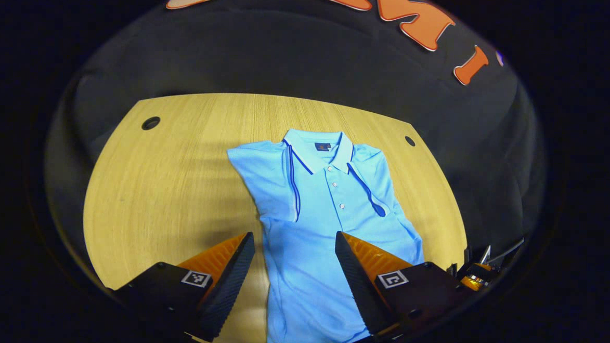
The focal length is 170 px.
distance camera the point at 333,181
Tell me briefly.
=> Close to 0.327 meters.
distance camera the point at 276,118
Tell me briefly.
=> Close to 0.398 meters.
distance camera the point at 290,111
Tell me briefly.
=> Close to 0.430 meters.
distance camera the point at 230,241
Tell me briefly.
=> Close to 0.120 meters.
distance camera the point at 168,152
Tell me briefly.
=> Close to 0.249 meters.
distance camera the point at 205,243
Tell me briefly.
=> Close to 0.191 meters.
